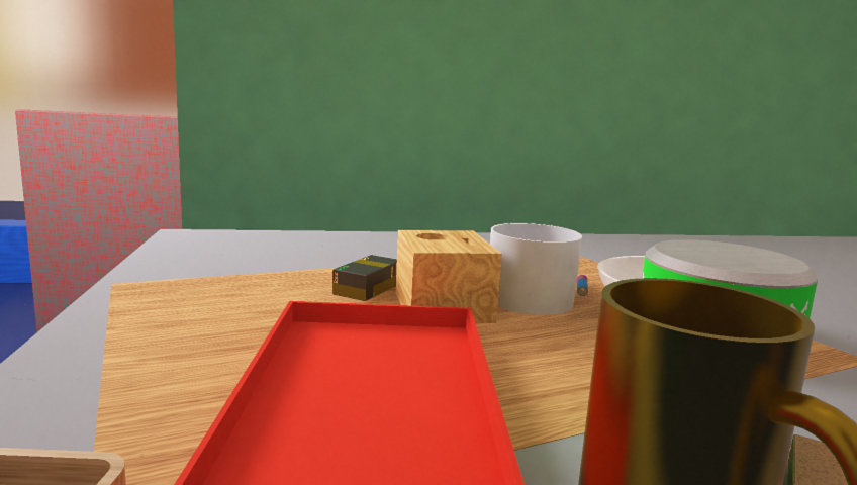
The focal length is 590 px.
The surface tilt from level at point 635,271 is 59°.
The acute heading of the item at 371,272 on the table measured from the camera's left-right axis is 65°.
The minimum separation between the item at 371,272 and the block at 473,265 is 0.009 meters.
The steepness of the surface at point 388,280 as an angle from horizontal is 90°.
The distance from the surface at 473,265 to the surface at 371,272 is 0.104 meters.
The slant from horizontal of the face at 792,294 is 90°.
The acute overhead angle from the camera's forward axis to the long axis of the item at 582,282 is 13°.
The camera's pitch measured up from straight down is 77°.
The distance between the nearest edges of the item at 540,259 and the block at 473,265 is 0.010 meters.
